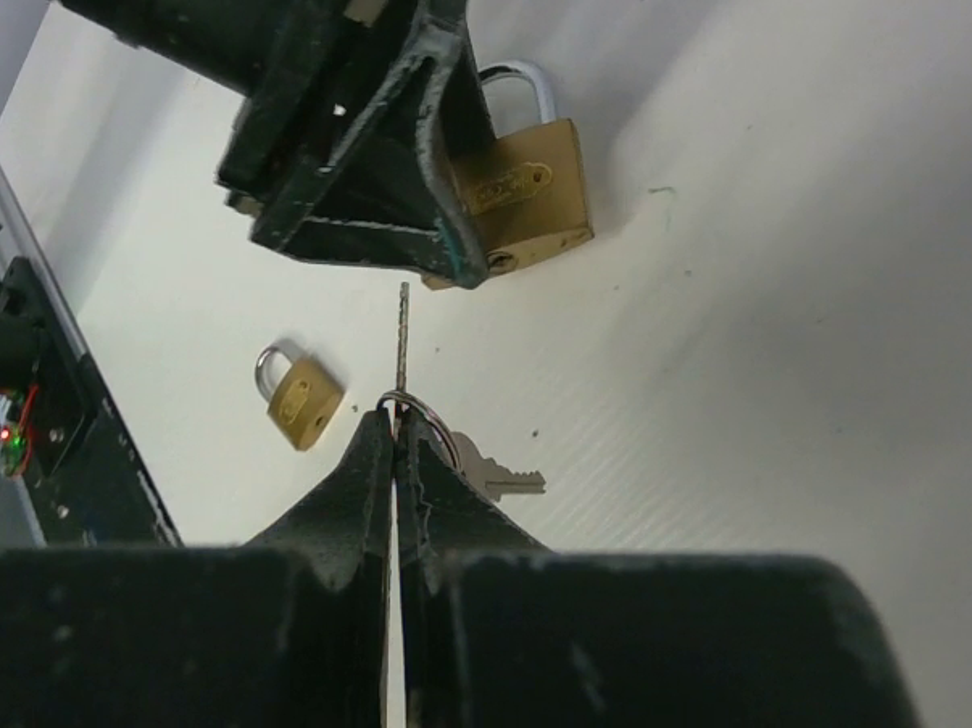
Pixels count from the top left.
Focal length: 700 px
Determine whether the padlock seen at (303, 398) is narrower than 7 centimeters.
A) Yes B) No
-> A)
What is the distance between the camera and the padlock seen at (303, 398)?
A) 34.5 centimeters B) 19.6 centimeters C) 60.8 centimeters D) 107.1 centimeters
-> A)
